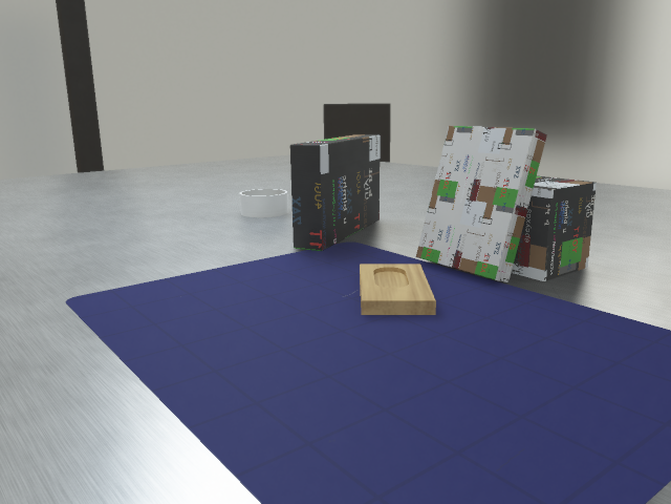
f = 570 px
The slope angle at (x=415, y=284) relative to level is 0 deg.
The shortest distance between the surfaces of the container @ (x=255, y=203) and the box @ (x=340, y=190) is 3.5 inches.
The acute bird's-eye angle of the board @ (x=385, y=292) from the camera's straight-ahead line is 2 deg.
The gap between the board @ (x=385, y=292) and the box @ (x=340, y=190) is 3.2 inches.
